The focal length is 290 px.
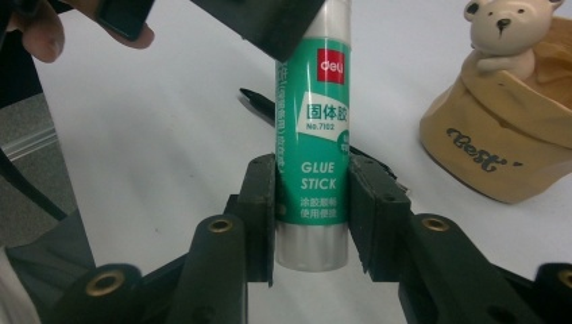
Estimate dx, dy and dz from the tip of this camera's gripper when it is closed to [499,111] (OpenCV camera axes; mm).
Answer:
(93, -33, 26)

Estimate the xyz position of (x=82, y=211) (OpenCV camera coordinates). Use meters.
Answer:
(-0.134, 0.032, 0.193)

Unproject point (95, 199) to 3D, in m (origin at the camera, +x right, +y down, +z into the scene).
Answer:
(-0.128, 0.025, 0.197)

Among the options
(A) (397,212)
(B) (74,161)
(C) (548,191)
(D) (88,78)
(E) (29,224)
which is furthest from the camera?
(E) (29,224)

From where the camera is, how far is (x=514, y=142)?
14.1cm

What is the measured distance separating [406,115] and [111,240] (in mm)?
221

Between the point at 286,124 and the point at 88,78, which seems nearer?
the point at 286,124

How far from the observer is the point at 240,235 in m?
0.062

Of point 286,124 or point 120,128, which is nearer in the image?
point 286,124

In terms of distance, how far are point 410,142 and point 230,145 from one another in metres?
0.130

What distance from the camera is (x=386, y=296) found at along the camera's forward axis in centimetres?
15.3

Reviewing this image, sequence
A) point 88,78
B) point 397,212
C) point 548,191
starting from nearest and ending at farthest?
point 397,212
point 548,191
point 88,78

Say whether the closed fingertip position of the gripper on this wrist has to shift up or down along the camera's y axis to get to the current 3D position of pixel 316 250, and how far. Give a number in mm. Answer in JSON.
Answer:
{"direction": "down", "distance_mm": 17}

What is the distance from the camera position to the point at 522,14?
0.384 ft

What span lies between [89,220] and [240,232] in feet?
0.568

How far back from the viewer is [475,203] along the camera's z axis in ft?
0.586

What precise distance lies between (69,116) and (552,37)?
334 millimetres

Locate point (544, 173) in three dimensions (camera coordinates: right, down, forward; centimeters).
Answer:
(13.1, 0.6, 14.7)

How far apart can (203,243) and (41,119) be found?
1451 mm

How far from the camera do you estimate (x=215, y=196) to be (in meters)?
0.193

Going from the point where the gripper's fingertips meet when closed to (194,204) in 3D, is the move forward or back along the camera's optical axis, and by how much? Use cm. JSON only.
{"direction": "forward", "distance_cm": 7.8}

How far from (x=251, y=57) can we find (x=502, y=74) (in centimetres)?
19.9

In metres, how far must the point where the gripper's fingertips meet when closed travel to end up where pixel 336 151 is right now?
0.031

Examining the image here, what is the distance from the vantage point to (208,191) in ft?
0.640

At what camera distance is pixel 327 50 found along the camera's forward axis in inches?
3.09

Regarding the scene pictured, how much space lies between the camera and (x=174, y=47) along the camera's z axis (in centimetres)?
28.6

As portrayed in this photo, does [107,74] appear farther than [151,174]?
Yes
